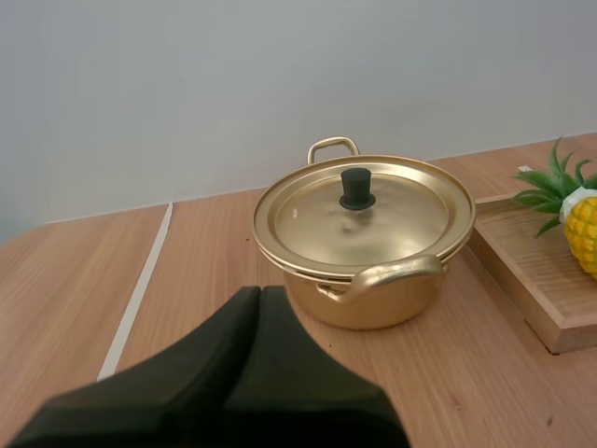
Along the camera's viewing axis, the surface at (212, 296) is 13 in out.
Along the camera's viewing axis, the surface at (136, 165) is 18 in out.
Along the camera's viewing axis, the surface at (566, 127) is 20 in out.
Along the camera's viewing axis, the surface at (478, 339) is 10 in out.
Along the camera's viewing axis, the surface at (198, 114) is 17 in out.
Along the camera's viewing axis, the surface at (77, 366) is 11 in out.
The camera sees the surface at (437, 123) at a depth of 19 in.
